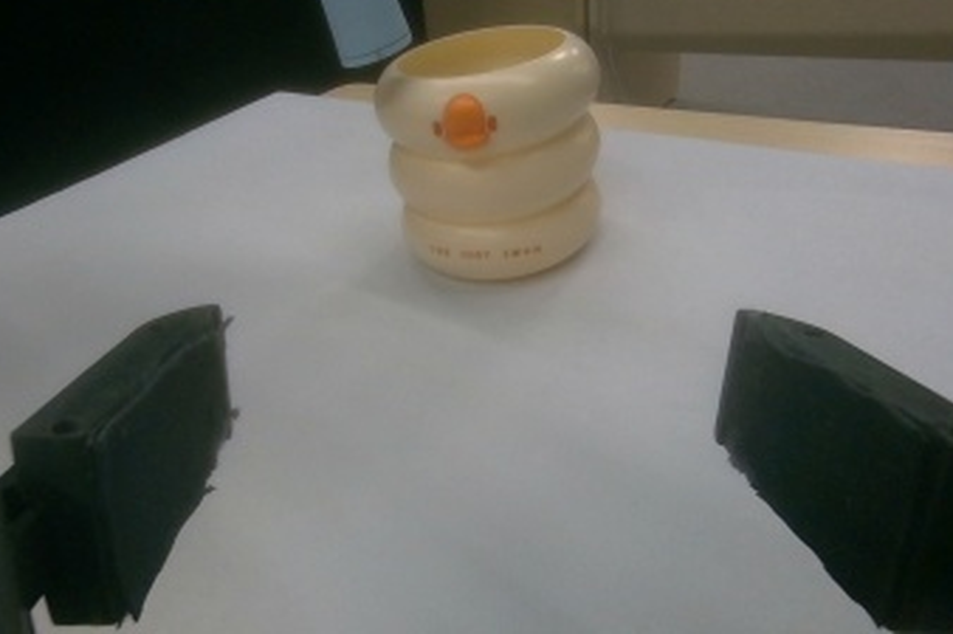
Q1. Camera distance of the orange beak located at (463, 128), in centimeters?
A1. approx. 24.7 cm

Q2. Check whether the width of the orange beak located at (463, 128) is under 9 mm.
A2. no

